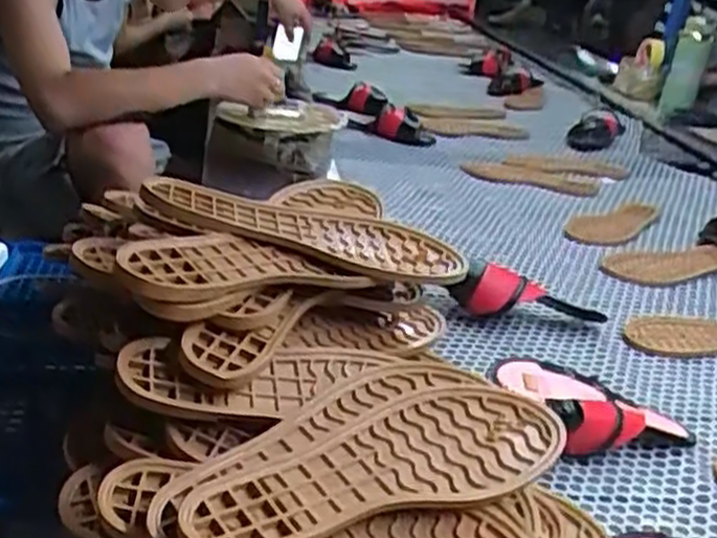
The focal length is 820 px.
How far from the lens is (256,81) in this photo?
119.7 centimetres

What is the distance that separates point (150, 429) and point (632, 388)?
60.1cm

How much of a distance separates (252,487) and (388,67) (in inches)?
69.39

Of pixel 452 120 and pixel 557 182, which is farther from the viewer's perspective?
pixel 452 120

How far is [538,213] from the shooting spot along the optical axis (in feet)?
4.361

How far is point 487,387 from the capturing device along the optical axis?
56.1cm

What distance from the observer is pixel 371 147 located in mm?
1575

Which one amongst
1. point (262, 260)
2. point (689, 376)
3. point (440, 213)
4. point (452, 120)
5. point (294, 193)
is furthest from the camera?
point (452, 120)

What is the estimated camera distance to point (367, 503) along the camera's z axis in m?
0.469

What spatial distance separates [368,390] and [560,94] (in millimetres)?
1528

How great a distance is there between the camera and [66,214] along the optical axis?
127.5 centimetres

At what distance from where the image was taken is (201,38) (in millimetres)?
2205

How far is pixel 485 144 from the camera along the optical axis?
1813 mm

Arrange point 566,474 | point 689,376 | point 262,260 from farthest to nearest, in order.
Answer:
point 689,376 → point 566,474 → point 262,260

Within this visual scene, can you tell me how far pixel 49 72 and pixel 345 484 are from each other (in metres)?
0.917

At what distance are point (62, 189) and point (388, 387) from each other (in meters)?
0.884

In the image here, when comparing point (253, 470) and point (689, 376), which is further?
point (689, 376)

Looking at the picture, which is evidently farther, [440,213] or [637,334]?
[440,213]

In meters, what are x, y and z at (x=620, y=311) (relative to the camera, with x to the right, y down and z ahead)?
(0.329, 0.055, 1.078)

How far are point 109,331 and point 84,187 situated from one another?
24.92 inches

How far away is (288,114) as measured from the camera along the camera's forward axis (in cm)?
126.7

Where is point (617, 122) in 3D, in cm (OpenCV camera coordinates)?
(54.6, -31.0, 183.1)

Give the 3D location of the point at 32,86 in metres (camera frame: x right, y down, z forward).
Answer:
(-0.459, -0.259, 1.123)
